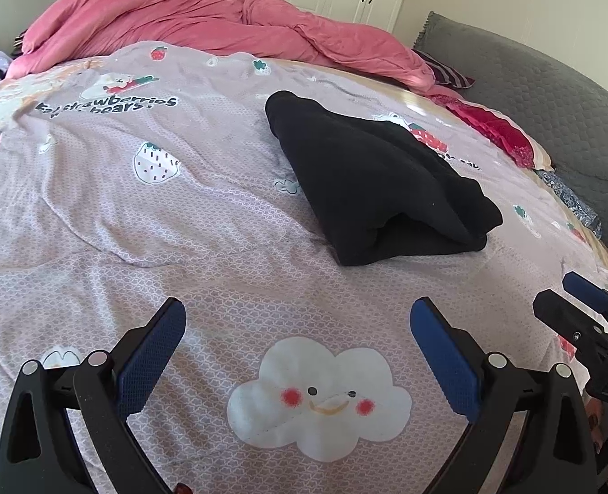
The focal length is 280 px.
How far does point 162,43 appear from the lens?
52.7 cm

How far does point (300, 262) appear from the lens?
0.656 feet

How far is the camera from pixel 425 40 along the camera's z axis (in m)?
1.505

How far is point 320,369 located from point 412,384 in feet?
0.200

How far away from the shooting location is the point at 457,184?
0.792 feet

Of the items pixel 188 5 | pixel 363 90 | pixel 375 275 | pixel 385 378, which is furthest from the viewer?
pixel 188 5

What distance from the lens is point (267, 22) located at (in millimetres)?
850

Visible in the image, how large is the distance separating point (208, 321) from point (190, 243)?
66 mm

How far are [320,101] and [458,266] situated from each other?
417 millimetres

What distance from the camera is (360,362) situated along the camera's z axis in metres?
0.155

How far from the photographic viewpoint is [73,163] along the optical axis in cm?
20.1

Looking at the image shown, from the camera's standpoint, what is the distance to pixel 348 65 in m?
0.954

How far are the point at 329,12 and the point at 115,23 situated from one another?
2.232 m

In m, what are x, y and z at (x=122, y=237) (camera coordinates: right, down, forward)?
(-0.132, -0.004, 0.172)

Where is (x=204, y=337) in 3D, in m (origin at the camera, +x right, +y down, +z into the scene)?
(-0.054, 0.050, 0.140)

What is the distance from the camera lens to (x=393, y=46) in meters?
0.957

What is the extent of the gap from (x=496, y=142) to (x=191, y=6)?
1.292 m

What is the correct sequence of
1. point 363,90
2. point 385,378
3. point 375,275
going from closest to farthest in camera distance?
point 385,378 < point 375,275 < point 363,90

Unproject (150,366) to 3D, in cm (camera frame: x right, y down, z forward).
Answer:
(-5.1, 4.1, 7.7)

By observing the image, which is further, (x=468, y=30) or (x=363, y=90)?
(x=468, y=30)

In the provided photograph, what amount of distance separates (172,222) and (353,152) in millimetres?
157

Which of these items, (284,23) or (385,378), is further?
(284,23)

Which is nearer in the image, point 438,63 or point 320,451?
point 320,451
